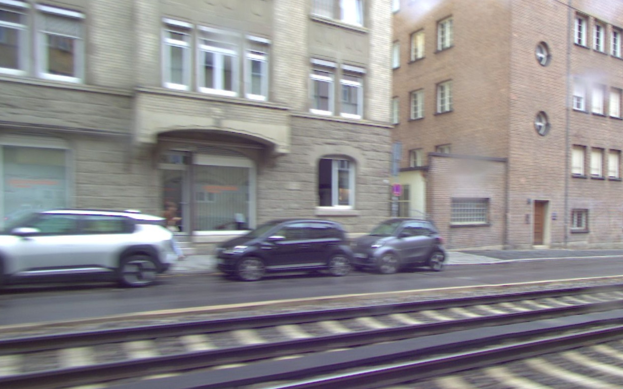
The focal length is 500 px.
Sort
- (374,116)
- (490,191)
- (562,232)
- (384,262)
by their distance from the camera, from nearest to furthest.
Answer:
(384,262) < (374,116) < (490,191) < (562,232)

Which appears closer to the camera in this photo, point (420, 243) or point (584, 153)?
point (420, 243)

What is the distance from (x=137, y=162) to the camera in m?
15.5

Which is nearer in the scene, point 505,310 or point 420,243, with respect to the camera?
point 505,310

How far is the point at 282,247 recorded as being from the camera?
12176 mm

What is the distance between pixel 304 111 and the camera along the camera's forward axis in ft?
58.9

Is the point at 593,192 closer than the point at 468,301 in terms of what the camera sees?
No

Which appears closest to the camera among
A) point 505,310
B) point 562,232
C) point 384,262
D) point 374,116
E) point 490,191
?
point 505,310

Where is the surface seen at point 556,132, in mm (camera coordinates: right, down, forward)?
(12602, -3098, 24551)

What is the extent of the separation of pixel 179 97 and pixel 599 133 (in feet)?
74.4

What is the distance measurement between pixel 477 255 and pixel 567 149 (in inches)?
400

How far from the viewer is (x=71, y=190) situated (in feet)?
48.4

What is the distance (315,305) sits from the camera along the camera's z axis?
26.6 ft

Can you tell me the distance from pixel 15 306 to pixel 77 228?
1.71m

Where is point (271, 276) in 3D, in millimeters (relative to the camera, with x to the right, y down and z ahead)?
(-937, 1917, 12118)

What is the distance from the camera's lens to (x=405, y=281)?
454 inches

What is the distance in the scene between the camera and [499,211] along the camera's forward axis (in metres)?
22.7

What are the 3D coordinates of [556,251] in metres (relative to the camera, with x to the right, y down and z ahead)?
(11.39, 2.51, 21.94)

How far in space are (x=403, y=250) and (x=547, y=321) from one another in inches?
299

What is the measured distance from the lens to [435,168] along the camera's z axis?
68.8 ft

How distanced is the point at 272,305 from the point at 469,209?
53.4 ft

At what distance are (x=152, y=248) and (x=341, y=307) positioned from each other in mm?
5083

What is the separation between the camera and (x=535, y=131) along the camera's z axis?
78.0ft
